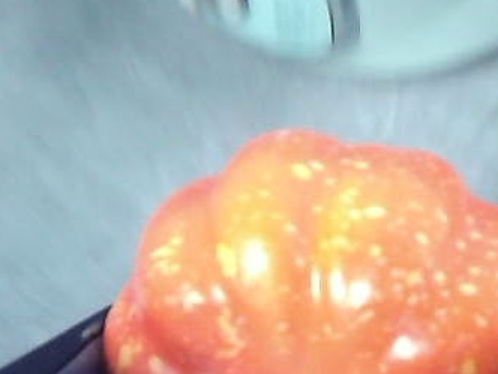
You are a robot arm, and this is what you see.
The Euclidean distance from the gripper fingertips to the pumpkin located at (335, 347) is 37 mm.
